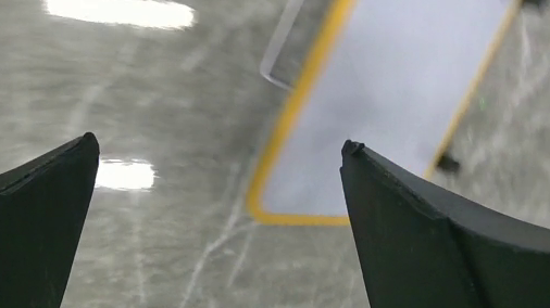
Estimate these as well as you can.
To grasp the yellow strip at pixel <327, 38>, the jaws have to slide right.
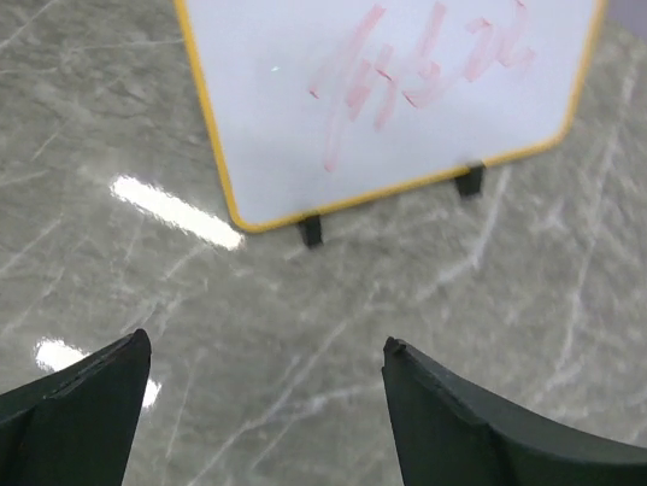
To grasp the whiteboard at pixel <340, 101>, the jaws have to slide right.
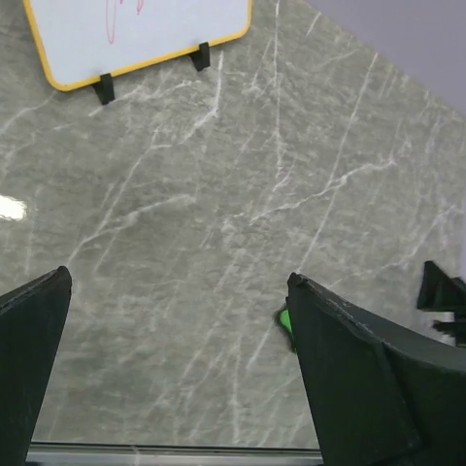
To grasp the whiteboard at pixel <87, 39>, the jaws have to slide left.
